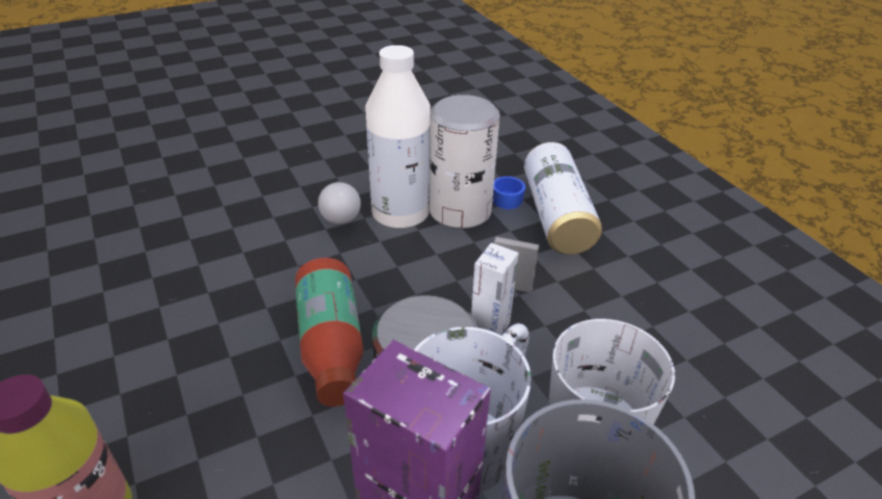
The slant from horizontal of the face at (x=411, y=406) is 0 deg.
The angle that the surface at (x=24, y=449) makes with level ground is 60 deg.
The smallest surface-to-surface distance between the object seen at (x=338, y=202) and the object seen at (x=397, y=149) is 1.2 centimetres.
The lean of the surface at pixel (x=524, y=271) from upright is 0 deg.
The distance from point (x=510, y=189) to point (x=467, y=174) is 10.9 centimetres.
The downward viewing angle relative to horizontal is 40 deg.
